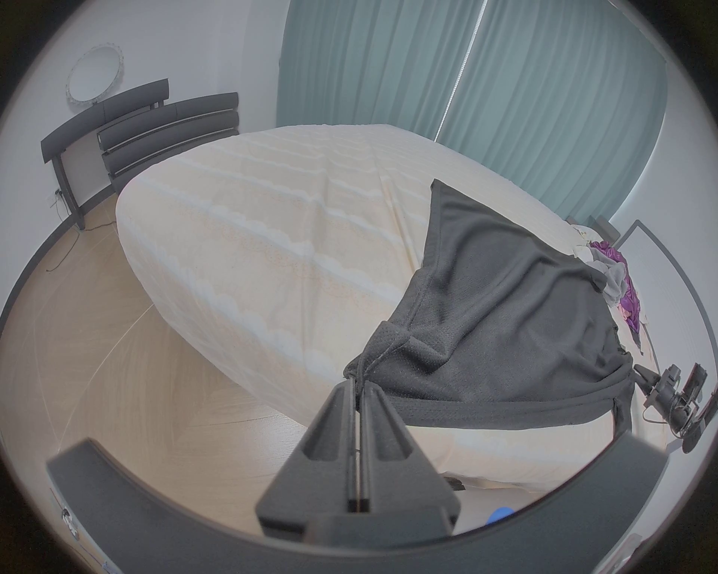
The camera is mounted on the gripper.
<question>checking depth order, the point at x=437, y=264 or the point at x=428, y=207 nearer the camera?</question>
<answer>The point at x=437, y=264.</answer>
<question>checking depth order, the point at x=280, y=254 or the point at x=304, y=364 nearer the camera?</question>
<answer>The point at x=304, y=364.</answer>
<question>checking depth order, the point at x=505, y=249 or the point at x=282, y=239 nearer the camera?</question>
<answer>The point at x=282, y=239.</answer>
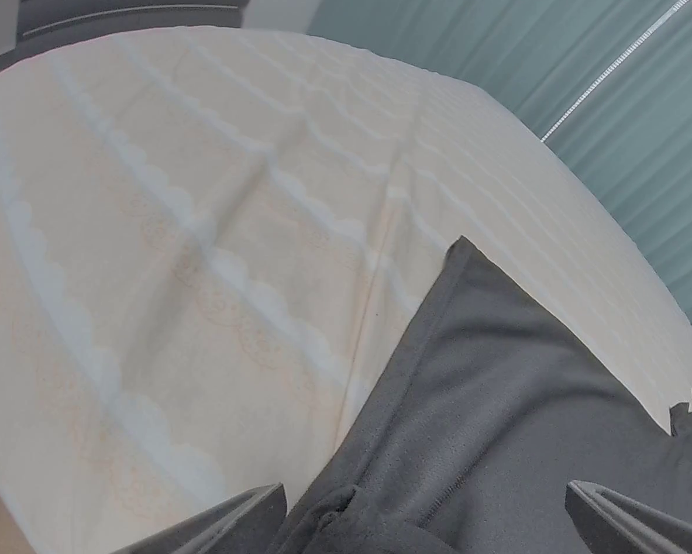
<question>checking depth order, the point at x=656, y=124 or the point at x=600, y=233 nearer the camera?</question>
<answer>The point at x=600, y=233.</answer>
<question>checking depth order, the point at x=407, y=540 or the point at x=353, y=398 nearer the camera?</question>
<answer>The point at x=407, y=540.</answer>
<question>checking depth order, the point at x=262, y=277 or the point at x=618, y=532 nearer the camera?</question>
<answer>The point at x=618, y=532.</answer>
